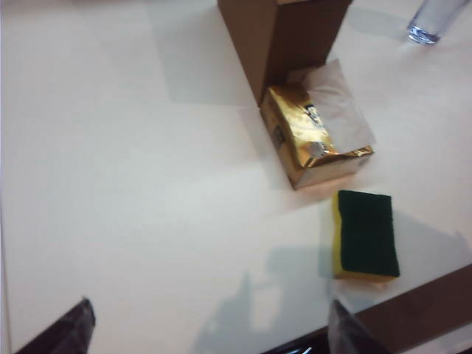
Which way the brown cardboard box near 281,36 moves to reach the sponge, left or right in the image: right.
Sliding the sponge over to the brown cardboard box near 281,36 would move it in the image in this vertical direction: up.
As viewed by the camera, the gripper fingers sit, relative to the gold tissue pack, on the left.
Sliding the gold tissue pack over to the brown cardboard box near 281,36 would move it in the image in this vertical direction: up.
